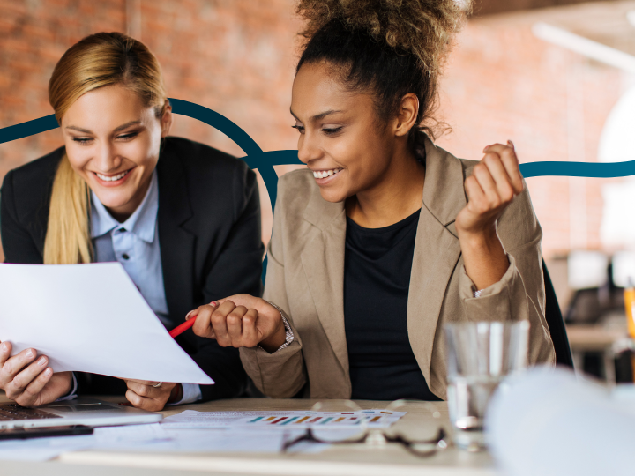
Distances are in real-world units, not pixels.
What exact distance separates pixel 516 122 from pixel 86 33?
4238 mm

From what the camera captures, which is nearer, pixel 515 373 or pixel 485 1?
pixel 515 373

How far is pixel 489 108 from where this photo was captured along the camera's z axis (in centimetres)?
643

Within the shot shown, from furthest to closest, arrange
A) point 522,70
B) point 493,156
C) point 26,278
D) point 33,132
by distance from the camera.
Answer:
point 522,70 > point 33,132 > point 493,156 > point 26,278

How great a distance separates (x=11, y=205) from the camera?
5.16ft

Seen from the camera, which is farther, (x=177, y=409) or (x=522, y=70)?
(x=522, y=70)

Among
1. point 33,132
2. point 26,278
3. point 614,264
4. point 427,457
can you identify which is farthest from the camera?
point 614,264

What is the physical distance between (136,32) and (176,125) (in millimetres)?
621

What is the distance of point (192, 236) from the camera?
1.52 m

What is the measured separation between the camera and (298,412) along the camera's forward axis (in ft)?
3.14

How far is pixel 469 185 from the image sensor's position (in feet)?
3.44

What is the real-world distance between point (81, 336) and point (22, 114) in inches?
121

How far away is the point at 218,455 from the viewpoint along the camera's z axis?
0.65 meters

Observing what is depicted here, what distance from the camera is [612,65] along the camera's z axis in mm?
7656

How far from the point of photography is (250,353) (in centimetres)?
125

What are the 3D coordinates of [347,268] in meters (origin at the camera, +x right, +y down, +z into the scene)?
(0.06, 0.06, 1.46)

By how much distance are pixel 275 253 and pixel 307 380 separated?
0.91 ft

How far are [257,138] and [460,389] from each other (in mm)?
4180

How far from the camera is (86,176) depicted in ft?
4.85

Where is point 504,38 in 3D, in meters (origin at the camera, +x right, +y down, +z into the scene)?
(1.78, -1.90, 6.66)

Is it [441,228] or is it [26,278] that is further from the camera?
[441,228]

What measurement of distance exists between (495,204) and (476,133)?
17.7 feet

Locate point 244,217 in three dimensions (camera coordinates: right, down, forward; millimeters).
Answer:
(-170, -48, 1617)
